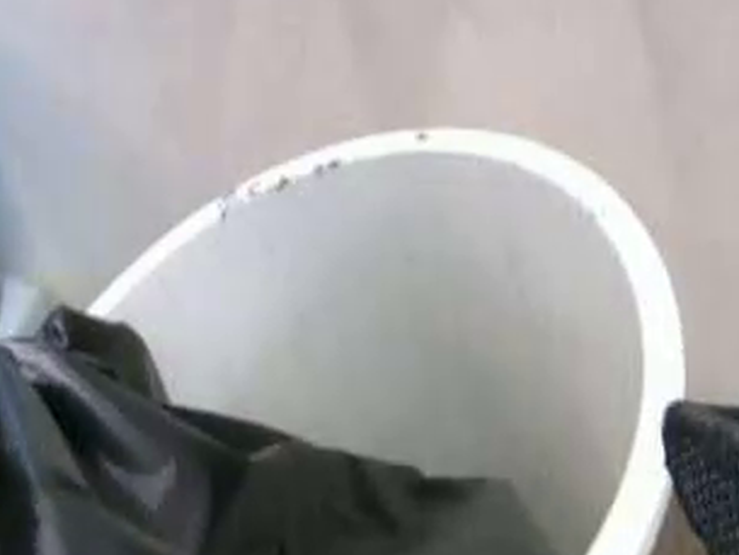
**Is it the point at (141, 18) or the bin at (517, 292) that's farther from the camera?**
the point at (141, 18)

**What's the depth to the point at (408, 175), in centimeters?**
37.5 cm

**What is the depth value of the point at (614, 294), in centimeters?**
29.2 cm

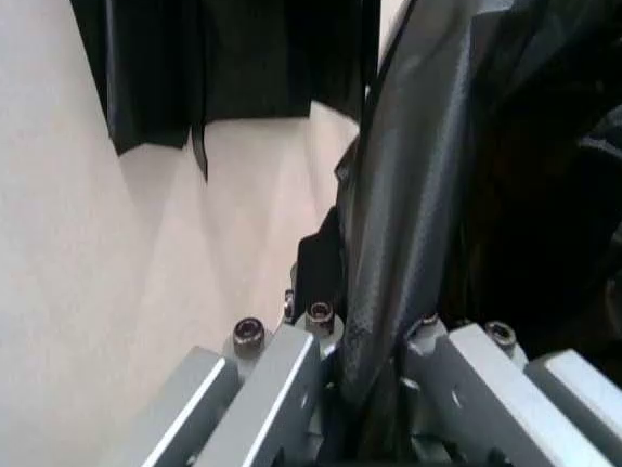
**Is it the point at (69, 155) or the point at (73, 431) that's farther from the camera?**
the point at (73, 431)

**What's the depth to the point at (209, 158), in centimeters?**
37.7 cm

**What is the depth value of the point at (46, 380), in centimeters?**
35.0 cm

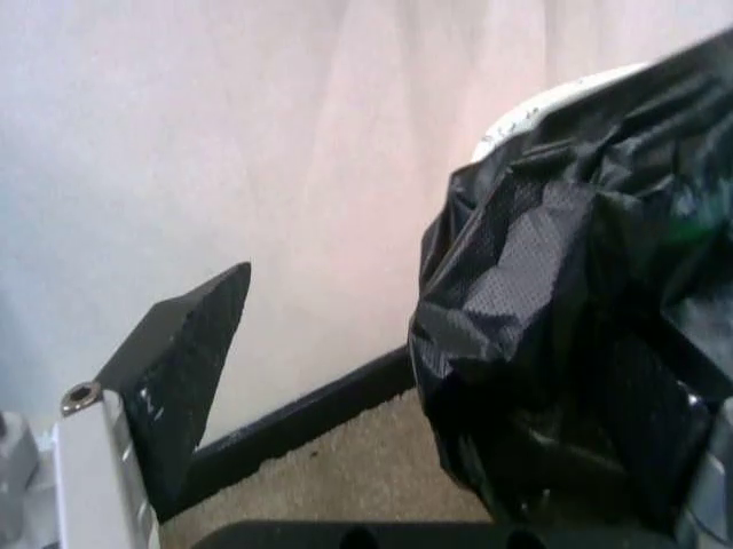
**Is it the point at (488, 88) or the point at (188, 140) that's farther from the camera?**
the point at (488, 88)

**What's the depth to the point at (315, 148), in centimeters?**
33.3 cm

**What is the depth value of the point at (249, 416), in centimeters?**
42.2 cm

